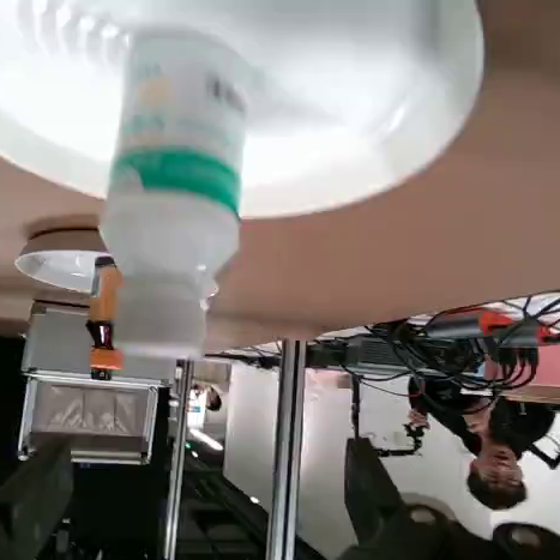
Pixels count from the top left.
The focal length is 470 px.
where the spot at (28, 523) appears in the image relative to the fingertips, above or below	below
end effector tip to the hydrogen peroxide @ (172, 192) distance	0.084 m
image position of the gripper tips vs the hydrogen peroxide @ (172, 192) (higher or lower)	lower
